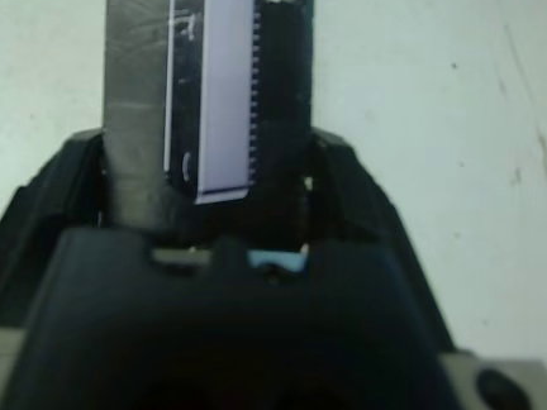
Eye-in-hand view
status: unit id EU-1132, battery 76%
Q: For this image, determine the depth of point (x=467, y=286).
A: Around 19.3 cm
Q: Can you tell how far the point @ (x=213, y=29) is from the camera?
A: Around 10.0 cm
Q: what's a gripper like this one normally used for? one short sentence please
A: it's used for grabbing, holding and moving things.
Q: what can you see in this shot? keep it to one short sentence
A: a black gripper and a dark, flat-looking object with a pale strip on it, over a whitish, marked surface.
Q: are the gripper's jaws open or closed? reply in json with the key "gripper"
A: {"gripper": "open"}
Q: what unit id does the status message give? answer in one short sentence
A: the unit id is EU-1132.
Q: Order point (x=139, y=86) and point (x=28, y=109) by distance to the camera: which is closest?
A: Point (x=139, y=86)
